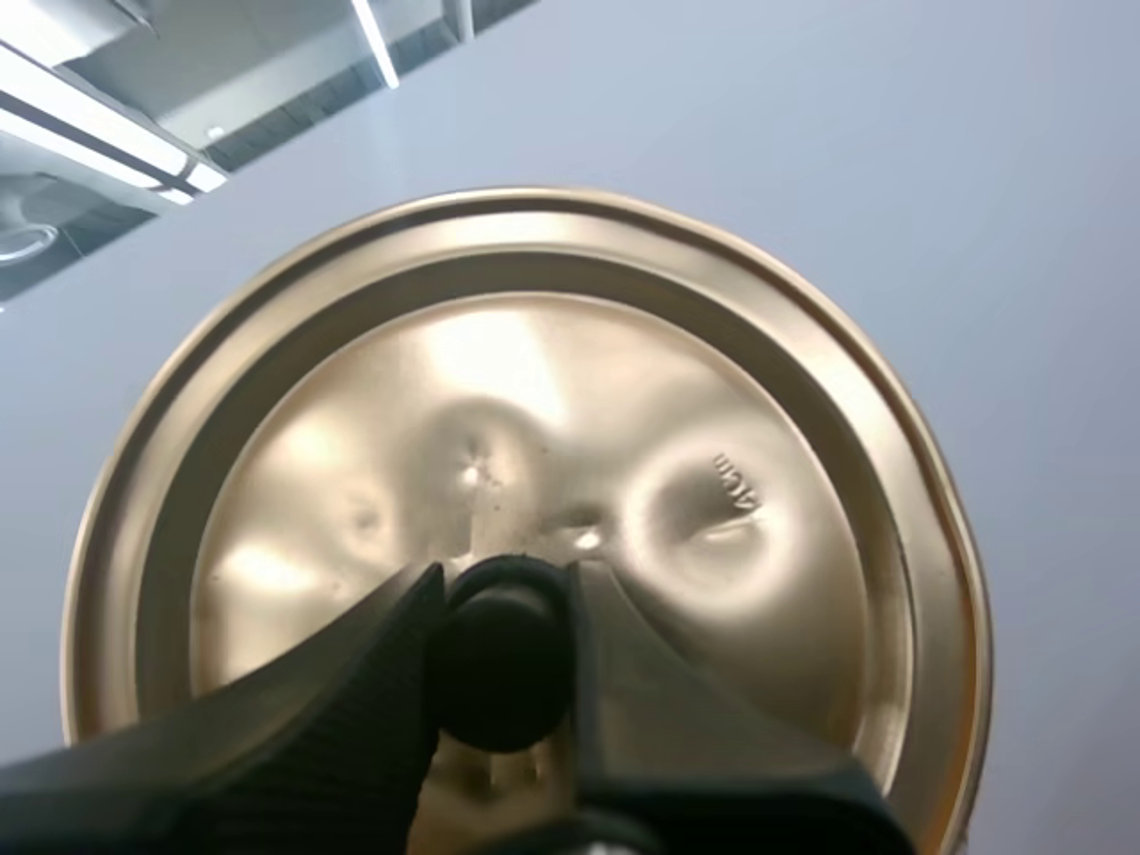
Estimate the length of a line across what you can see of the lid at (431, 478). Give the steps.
True span: about 18.0 cm
Endpoints: (123, 437), (972, 550)
Span in the image = sqrt((972 - 123)^2 + (550 - 437)^2) = 856 px
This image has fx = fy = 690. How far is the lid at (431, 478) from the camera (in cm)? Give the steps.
Distance from the camera = focal length * true span / span in the image = 690 * 18.0 / 856 = 14.5 cm
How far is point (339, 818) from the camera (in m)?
0.080
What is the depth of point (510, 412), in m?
0.147
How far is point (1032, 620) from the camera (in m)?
0.183
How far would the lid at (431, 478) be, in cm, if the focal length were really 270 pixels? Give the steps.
Distance from the camera = focal length * true span / span in the image = 270 * 18.0 / 856 = 5.7 cm
